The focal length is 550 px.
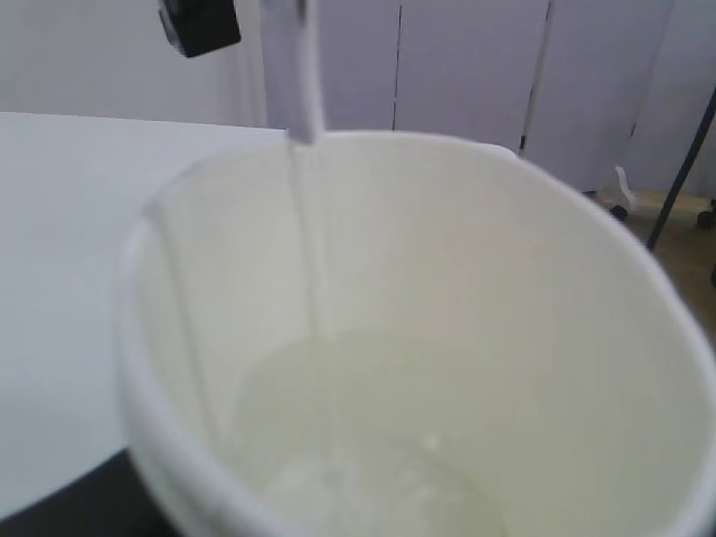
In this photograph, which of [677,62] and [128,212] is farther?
[677,62]

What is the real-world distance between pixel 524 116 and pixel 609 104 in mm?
288

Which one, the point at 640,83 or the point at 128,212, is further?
the point at 640,83

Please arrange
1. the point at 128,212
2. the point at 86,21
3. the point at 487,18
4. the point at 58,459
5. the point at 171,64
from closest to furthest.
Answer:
the point at 58,459 → the point at 128,212 → the point at 86,21 → the point at 171,64 → the point at 487,18

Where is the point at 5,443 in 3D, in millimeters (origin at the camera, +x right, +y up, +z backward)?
(-163, -89, -256)

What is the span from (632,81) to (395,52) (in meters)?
0.791

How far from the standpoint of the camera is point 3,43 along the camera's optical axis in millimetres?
644

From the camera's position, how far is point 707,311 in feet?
5.165

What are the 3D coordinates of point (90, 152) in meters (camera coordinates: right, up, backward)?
(-0.253, 0.092, -0.524)

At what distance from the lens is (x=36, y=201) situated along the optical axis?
1.453 ft

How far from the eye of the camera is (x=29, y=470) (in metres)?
0.245

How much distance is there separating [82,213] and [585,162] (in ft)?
6.164

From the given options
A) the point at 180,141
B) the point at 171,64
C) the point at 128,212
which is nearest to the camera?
the point at 128,212

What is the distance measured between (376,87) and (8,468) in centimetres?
160.2

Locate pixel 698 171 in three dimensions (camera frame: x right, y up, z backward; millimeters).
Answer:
(1186, 274, -1935)

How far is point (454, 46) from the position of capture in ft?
5.462

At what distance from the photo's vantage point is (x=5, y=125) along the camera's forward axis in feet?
1.883

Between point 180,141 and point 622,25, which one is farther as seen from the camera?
point 622,25

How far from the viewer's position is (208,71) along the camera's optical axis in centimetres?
120.0

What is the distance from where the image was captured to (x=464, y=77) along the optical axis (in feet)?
5.669

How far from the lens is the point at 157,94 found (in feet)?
3.329

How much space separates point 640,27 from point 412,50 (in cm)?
70.1

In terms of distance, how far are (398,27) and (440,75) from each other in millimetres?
201
